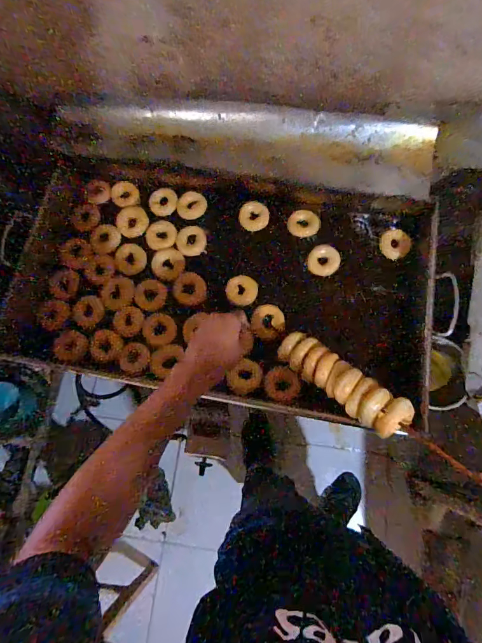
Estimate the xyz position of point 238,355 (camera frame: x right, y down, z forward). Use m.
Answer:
(-0.004, 0.072, 0.822)

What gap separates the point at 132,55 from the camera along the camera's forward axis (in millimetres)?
696

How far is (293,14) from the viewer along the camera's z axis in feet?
2.054

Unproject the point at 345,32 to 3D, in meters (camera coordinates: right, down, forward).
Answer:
(0.189, -0.523, 0.630)

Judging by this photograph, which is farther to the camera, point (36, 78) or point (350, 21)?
point (36, 78)

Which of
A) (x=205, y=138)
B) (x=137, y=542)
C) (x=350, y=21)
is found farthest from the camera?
(x=137, y=542)

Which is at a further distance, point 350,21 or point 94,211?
point 94,211

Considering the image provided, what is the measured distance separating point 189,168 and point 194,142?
57 millimetres

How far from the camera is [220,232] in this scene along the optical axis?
34.38 inches

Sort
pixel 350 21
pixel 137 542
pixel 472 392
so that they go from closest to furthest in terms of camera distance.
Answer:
pixel 350 21, pixel 472 392, pixel 137 542

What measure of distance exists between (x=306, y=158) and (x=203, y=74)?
27.1 cm

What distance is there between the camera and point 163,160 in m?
0.834

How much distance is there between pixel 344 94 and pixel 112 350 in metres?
0.723

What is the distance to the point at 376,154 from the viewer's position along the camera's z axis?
0.759 meters

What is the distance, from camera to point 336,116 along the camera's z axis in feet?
2.397

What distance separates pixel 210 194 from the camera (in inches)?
33.79

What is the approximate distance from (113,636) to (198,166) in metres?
1.476

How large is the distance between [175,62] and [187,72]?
2.9 cm

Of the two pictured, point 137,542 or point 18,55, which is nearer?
point 18,55

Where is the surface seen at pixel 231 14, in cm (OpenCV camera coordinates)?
(-1.7, -56.9, 65.2)

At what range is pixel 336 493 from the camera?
1452 millimetres

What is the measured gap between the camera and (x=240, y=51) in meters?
0.692

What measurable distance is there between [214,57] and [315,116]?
230 millimetres
